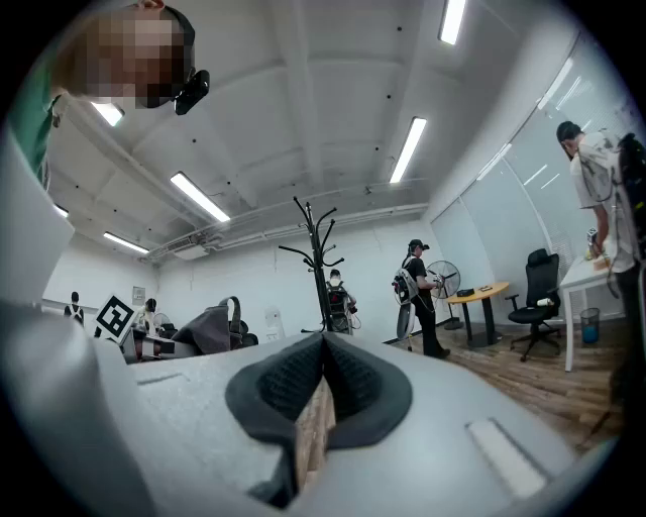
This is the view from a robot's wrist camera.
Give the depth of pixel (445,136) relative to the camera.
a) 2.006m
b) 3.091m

a)

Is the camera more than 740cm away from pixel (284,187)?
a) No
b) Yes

a)

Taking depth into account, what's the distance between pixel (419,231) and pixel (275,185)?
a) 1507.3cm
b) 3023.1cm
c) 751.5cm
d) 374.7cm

d)

